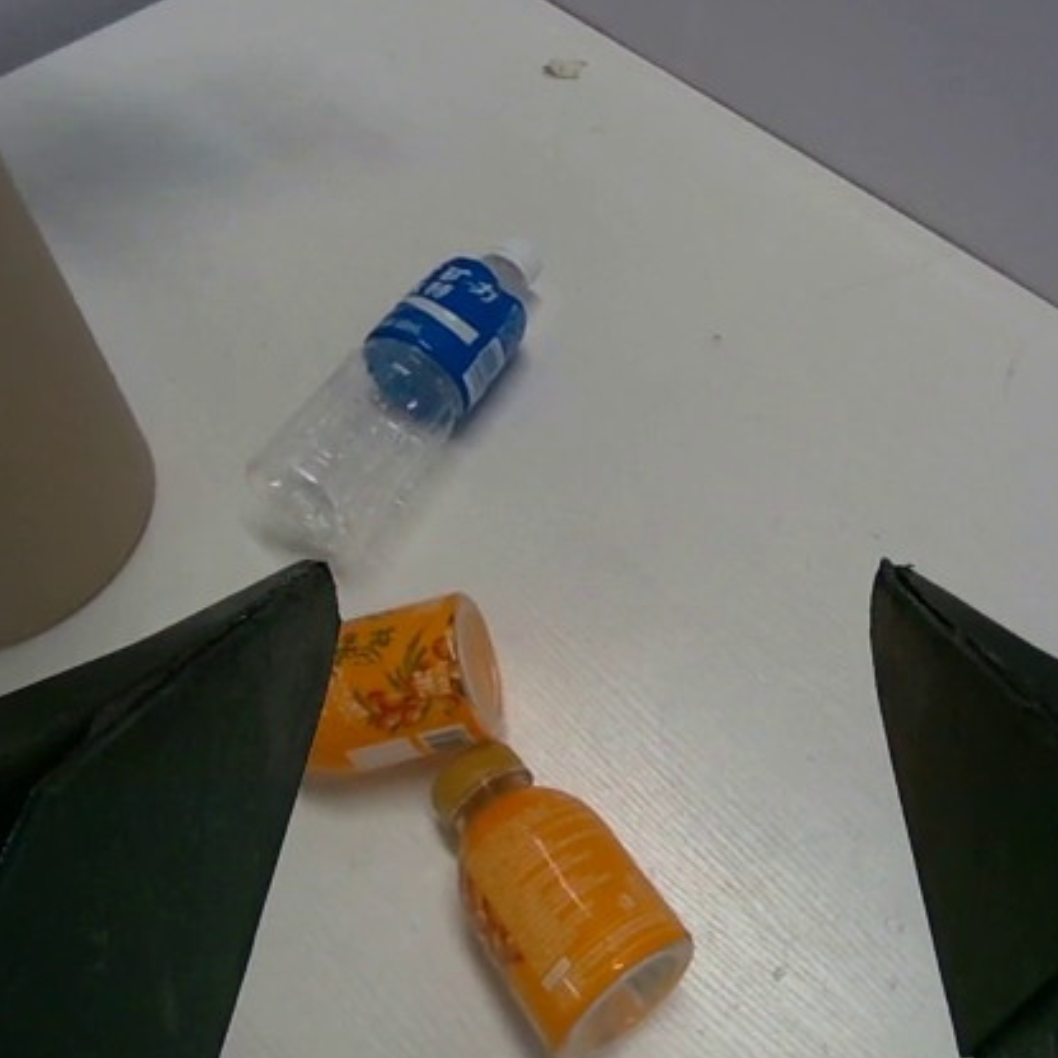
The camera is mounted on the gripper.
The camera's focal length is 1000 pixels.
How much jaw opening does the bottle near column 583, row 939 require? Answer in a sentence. A grasp on the bottle near column 583, row 939 requires a jaw opening of about 6.1 cm.
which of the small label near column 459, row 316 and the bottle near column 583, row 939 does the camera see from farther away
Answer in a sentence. Of the small label near column 459, row 316 and the bottle near column 583, row 939, the camera is farther from the small label.
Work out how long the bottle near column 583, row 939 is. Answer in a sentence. The object referred to as the bottle near column 583, row 939 is roughly 12.2 cm long.
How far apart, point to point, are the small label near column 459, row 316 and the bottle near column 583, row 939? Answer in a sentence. Measured point to point, the small label near column 459, row 316 and the bottle near column 583, row 939 are 30.2 cm apart.
